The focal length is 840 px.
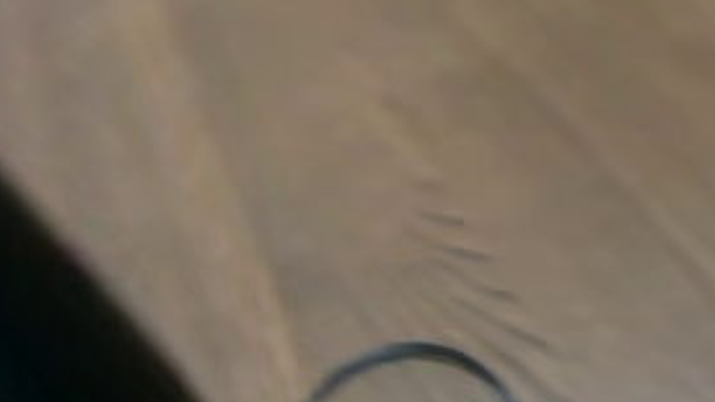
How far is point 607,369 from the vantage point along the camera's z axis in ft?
1.375

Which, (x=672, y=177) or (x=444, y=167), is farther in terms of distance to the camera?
(x=444, y=167)

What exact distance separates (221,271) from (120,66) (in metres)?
0.248

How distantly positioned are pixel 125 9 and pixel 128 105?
125mm

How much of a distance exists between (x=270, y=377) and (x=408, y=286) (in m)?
0.092

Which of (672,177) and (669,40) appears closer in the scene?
(672,177)

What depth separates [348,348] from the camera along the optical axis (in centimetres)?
47.7

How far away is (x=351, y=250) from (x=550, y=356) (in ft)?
0.466

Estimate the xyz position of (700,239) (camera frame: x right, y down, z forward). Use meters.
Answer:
(0.188, 0.022, 0.442)

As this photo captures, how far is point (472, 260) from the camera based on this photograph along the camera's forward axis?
19.02 inches

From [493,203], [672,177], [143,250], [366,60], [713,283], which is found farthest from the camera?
[366,60]

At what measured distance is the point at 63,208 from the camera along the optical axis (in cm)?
62.3

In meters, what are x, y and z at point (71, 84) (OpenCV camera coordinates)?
(-0.229, -0.095, 0.710)

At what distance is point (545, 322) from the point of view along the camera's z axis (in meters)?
0.445

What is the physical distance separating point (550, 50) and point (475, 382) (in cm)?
24.1

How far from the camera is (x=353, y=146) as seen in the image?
56.7 centimetres

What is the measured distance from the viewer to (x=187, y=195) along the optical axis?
1.931 ft

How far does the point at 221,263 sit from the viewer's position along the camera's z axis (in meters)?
0.545

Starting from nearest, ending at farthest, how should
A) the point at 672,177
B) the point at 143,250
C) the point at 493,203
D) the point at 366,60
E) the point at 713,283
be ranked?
the point at 713,283 → the point at 672,177 → the point at 493,203 → the point at 143,250 → the point at 366,60

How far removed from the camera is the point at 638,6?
55.5cm

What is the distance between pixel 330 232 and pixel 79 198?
20.5 cm

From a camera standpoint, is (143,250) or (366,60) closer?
(143,250)

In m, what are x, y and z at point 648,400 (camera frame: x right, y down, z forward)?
(0.144, 0.098, 0.402)
